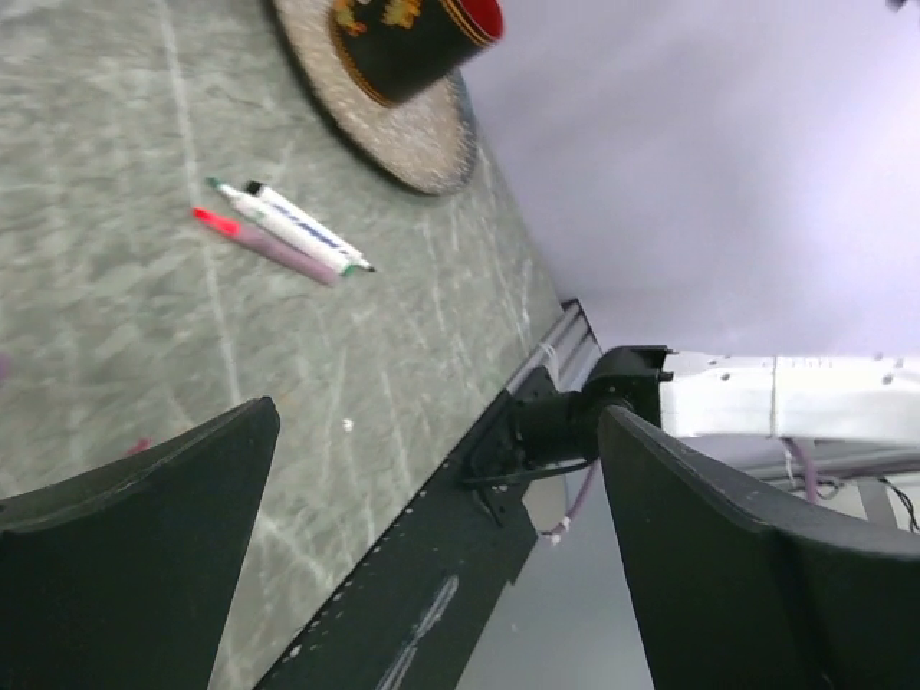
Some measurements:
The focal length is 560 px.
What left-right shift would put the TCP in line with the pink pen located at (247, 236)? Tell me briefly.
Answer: Close to 0.124 m left.
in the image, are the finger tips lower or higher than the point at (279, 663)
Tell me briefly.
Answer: The finger tips are higher in the image.
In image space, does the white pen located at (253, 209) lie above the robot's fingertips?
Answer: Yes.
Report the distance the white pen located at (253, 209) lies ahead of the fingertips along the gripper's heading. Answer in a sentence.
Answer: I'd say 0.204 m.
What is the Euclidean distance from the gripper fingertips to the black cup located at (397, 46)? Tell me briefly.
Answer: Something like 0.395 m.
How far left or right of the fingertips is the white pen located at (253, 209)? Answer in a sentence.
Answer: I'd say 0.123 m left.
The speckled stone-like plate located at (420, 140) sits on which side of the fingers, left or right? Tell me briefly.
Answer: Left.
